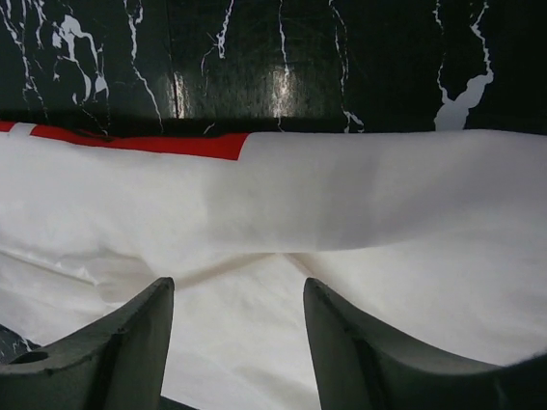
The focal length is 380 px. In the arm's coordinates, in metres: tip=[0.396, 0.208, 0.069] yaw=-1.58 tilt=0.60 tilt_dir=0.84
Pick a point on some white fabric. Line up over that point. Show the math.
White fabric: at (423, 226)
Going straight down, the gripper lands at: (268, 249)
Error right in the image ≈ 0.061 m
Error up in the image ≈ 0.020 m
Image right, in the arm's axes = (cos(yaw), sin(yaw)) = (cos(-1.58), sin(-1.58)) = (-0.009, -1.000)
Image up, in the arm's axes = (-sin(yaw), cos(yaw)) = (1.000, -0.009)
Move = error right · image right + error up · image up = 0.061 · (-0.009, -1.000) + 0.020 · (1.000, -0.009) = (0.019, -0.061) m
Goal = tip + move = (0.396, 0.208) + (0.019, -0.061) = (0.415, 0.147) m
Length of the move = √(0.019² + (-0.061)²) = 0.064 m
Lined up to begin with (within 0.02 m)? 0.064 ≥ 0.02, so no
